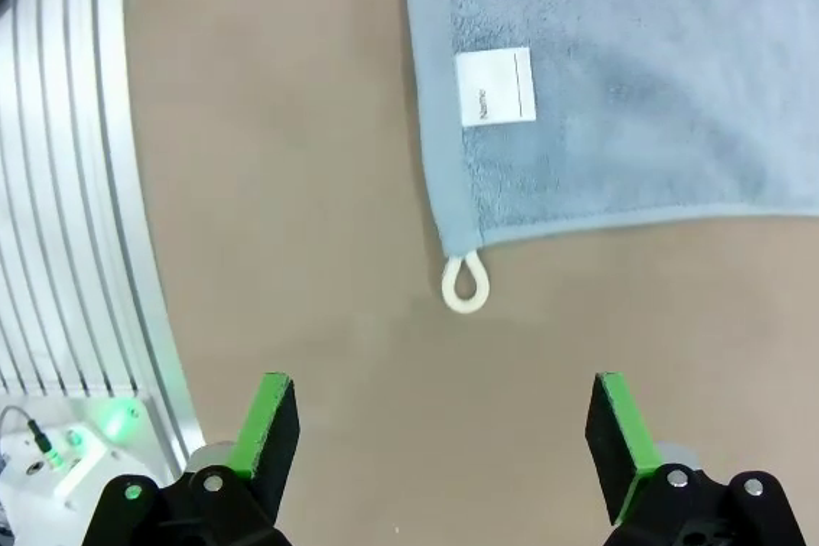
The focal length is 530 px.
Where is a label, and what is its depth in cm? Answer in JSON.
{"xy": [496, 85], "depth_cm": 22.1}
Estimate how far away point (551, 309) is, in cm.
25.3
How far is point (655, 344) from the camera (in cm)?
26.2
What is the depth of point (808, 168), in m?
0.235
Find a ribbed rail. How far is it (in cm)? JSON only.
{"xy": [46, 187], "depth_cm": 35.8}
